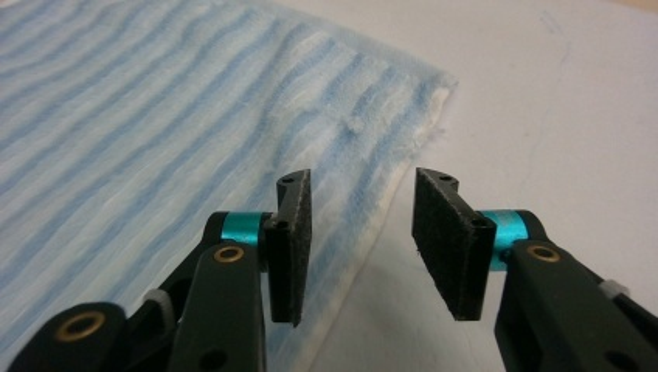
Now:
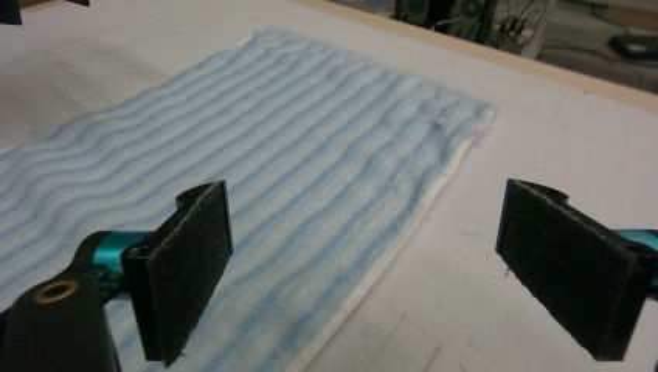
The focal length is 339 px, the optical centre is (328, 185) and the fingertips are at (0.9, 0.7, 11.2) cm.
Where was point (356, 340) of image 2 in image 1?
out of view
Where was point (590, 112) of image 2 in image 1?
[595, 27]
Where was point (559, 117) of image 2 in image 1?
[554, 39]
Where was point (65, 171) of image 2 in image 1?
out of view
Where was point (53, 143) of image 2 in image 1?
out of view
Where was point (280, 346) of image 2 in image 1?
out of view
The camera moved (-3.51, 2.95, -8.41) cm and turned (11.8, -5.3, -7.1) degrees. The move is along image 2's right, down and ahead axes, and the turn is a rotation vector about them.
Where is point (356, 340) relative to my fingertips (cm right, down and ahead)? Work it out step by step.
Match in image 1: out of view, so can't triangulate
Estimated depth ≈ 15.1 cm
Right of the camera = (x − centre x) × depth / focal length = (356 − 328) × 15.1 / 339 = 1.2 cm
Down from the camera = (y − centre y) × depth / focal length = (340 − 185) × 15.1 / 339 = 6.9 cm
From the fingertips = (right, down, depth) − fingertips = (1.2, 6.9, 15.1) − (0.9, 0.7, 11.2) = (0.3, 6.2, 3.9) cm
Between the fingers? no
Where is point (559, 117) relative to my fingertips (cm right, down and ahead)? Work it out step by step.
Match in image 1: (554, 39)
Lens distortion: small
With the camera's turn undone = (554, 39) rotated by (-11.8, 5.3, 7.1) degrees = (600, 139)
Shift in x = 600 − 559 = 41 px
Pixels from centre = 600 − 328 = 272 px
Depth = (focal length × move right − pixels from centre × move ahead) / shift = (339 × (-3.51) − 272 × (-8.41)) / 41 = (-1189.89 − (-2287.52)) / 41 = 1097.63 / 41 = 26.8 cm
Right of the camera ≈ 18.5 cm
Down from the camera ≈ -5.5 cm
From the fingertips = (right, down, depth) − fingertips = (18.5, -5.5, 26.8) − (0.9, 0.7, 11.2) = (17.6, -6.2, 15.6) cm
Between the fingers? no
